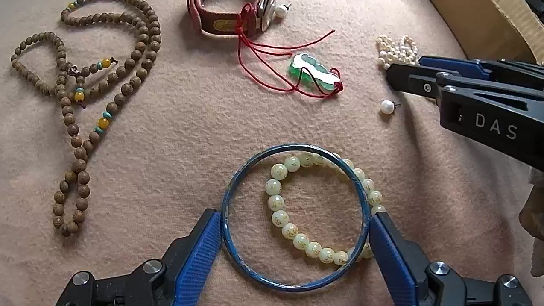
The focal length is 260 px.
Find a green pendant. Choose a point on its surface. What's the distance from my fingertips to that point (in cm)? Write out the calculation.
Where the fingertips would meet: pixel (292, 215), depth ≈ 13.1 cm
Green pendant: pixel (303, 63), depth ≈ 14.9 cm
Ahead = object depth - fingertip depth = 14.9 - 13.1 = 1.8 cm
Right of the fingertips ≈ 0.6 cm
Down from the fingertips ≈ -8.4 cm
Total distance = sqrt(ahead^2 + right^2 + down^2) = sqrt(1.8^2 + 0.6^2 + (-8.4)^2) = 8.6 cm
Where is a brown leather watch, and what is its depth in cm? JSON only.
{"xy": [206, 21], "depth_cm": 13.5}
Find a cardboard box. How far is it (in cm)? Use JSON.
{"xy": [492, 22], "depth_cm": 15.5}
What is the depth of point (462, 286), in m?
0.061
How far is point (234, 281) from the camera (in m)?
0.108
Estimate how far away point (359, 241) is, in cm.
12.1
